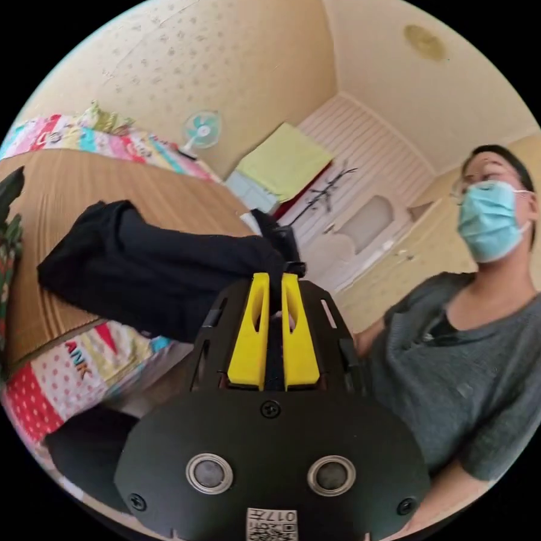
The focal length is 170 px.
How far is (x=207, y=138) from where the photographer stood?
1.73 m

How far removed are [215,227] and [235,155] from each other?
261.8 centimetres

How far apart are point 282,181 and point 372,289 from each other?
241.5 centimetres

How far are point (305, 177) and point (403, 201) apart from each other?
2.00 meters

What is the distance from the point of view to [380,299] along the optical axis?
4.743 feet

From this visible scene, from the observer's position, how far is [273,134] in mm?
2813

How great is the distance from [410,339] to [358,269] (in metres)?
3.09

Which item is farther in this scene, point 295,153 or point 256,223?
point 295,153

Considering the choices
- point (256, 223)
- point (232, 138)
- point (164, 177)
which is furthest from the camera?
point (232, 138)

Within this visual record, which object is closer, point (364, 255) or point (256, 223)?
point (256, 223)

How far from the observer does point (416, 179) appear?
7.738 feet

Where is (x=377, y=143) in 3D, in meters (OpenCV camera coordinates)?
(2.142, -2.646, 2.488)

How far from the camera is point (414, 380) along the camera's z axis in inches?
8.89

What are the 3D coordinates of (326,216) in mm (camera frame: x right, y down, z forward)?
(1083, -1065, 3143)

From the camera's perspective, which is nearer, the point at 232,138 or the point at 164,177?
the point at 164,177

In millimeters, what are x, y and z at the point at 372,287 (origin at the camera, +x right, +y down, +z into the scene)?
(1172, 183, 1738)

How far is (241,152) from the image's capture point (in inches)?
111.39

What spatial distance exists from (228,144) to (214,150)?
28.2cm

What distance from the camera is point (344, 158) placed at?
277.7cm

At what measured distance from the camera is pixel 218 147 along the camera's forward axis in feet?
7.99

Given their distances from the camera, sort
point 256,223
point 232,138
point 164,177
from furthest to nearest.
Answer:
point 232,138 → point 256,223 → point 164,177

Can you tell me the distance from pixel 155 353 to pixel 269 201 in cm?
302.6

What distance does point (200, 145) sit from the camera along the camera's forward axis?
1.79m
